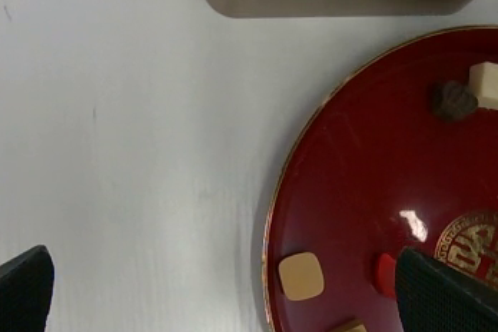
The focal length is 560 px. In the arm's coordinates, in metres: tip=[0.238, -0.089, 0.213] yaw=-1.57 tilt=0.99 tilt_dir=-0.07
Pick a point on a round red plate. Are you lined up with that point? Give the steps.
Round red plate: pixel (378, 181)
Spot straight below the gripper: (192, 262)
Error right in the picture ≈ 0.118 m
Error up in the picture ≈ 0.051 m
Picture right, in the arm's axes = (cos(yaw), sin(yaw)) = (cos(-1.57), sin(-1.57)) = (0.001, -1.000)
Picture up, in the arm's axes = (-sin(yaw), cos(yaw)) = (1.000, 0.001)
Move = error right * picture right + error up * picture up = 0.118 * (0.001, -1.000) + 0.051 * (1.000, 0.001) = (0.051, -0.118) m
New position = tip + move = (0.238, -0.089) + (0.051, -0.118) = (0.289, -0.207) m
Length of the move = sqrt(0.051^2 + (-0.118)^2) = 0.129 m
Lined up (within 0.02 m)? 0.129 >= 0.02, so no
